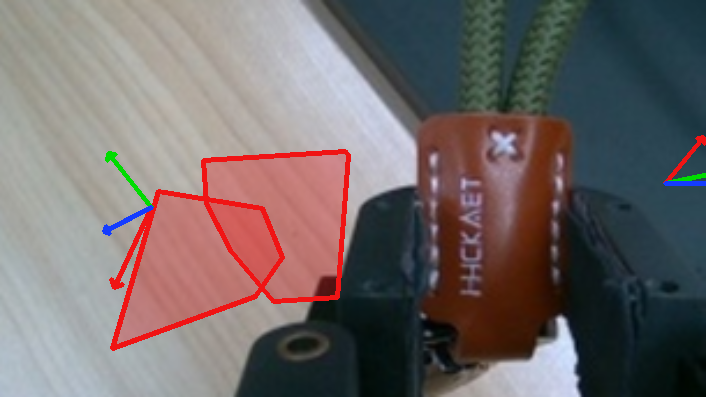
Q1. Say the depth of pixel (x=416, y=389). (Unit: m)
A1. Pixel (x=416, y=389) sits about 0.079 m away.

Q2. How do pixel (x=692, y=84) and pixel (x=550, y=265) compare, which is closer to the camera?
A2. Pixel (x=550, y=265) is nearer the lens.

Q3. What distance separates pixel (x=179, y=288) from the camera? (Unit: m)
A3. Roughly 0.265 m from the viewpoint.

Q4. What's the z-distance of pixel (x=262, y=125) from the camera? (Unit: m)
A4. Approximately 0.280 m.

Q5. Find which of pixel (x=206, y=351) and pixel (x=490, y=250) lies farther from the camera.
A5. Pixel (x=206, y=351) is deeper.

